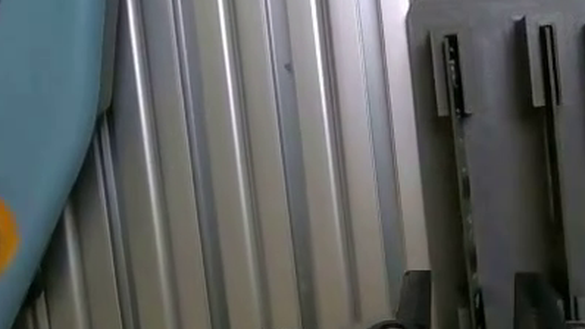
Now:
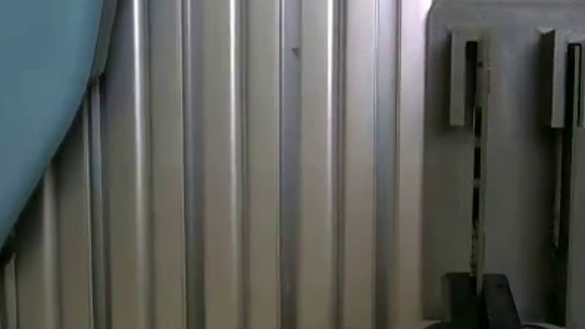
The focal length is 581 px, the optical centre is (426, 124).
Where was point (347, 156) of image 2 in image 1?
[346, 159]
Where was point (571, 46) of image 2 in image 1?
[542, 29]
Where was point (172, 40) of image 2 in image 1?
[171, 69]
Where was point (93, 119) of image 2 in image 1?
[104, 153]
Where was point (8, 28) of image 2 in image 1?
[18, 74]
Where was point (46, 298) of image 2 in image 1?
[78, 327]
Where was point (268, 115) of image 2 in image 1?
[268, 129]
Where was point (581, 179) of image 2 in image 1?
[569, 154]
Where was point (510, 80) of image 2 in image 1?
[491, 68]
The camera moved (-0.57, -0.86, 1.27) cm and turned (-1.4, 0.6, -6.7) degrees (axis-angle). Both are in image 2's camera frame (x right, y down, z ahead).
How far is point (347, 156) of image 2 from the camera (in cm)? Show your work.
Match in image 1: (346, 159)
Lens distortion: small
Corrected for the turn = (346, 159) rotated by (1.4, -0.6, 6.7) degrees = (337, 135)
Parallax in y = 135 - 156 = -21 px
Pixels from centre = 135 - 124 = 11 px
Depth = (focal length * move down - pixels from centre * move ahead) / parallax = (581 * (-0.86) - 11 * 1.27) / (-21) = (-499.66 - 13.97) / (-21) = -513.63 / (-21) = 24.5 cm
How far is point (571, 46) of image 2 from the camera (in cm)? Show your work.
Match in image 1: (542, 29)
Lens distortion: small
Corrected for the turn = (542, 29) rotated by (1.4, -0.6, 6.7) degrees = (547, 28)
Parallax in x = 547 - 571 = -24 px
Pixels from centre = 547 - 426 = 121 px
Depth = (focal length * move right - pixels from centre * move ahead) / parallax = (581 * (-0.57) - 121 * 1.27) / (-24) = (-331.17 - 153.67) / (-24) = -484.84 / (-24) = 20.2 cm
